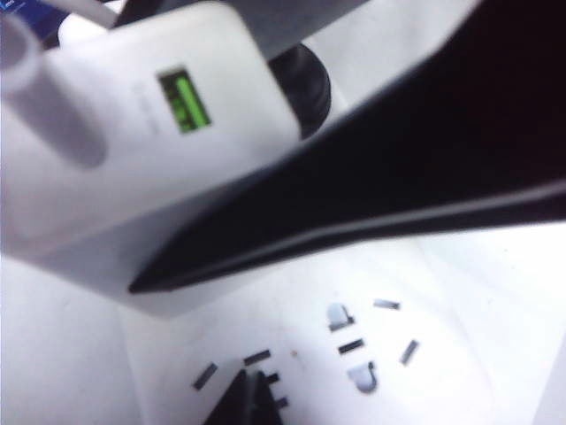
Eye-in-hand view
In this image, the depth of point (146,404) is roughly 10.8 centimetres.
The camera sees point (108,388) at a depth of 13.2 centimetres.
In this image, the depth of point (194,379) is roughly 11.0 centimetres.
From the viewpoint of this photo, point (459,355) is 11.3 centimetres away.
Between point (143,291) and point (299,385), the one closer to the camera is point (143,291).
Point (387,35) appears at a camera distance of 18.6 centimetres.
